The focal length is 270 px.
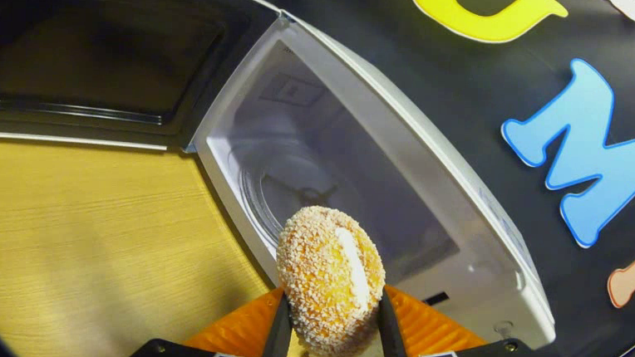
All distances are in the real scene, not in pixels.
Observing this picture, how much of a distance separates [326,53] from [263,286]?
0.988 ft

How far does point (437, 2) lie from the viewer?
15.25 inches

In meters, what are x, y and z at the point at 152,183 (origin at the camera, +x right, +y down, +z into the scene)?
(-0.214, 0.006, 0.296)

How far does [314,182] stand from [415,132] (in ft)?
0.866

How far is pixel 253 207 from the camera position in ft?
1.030

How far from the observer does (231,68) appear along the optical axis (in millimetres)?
260

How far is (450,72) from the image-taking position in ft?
1.413

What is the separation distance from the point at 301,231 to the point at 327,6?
607 millimetres

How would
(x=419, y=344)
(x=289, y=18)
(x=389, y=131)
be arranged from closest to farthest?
1. (x=419, y=344)
2. (x=389, y=131)
3. (x=289, y=18)

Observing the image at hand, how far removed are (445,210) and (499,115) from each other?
0.379 meters

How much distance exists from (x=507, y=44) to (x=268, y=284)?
2.058 ft

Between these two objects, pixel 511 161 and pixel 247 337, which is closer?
pixel 247 337

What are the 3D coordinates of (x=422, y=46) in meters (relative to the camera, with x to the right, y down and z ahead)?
(0.206, -0.301, 0.442)

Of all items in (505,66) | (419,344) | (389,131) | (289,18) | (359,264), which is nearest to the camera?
(419,344)

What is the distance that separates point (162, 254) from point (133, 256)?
0.036 meters

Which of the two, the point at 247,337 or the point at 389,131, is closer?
the point at 247,337

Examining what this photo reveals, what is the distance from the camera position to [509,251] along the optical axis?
139 mm

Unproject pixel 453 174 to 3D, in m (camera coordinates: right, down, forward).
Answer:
(0.093, -0.003, 0.166)

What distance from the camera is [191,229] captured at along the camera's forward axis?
0.294m

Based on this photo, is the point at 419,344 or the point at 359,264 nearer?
the point at 419,344

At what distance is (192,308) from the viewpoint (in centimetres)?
22.5

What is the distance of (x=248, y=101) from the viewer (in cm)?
33.1

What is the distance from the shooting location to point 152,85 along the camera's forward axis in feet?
0.784
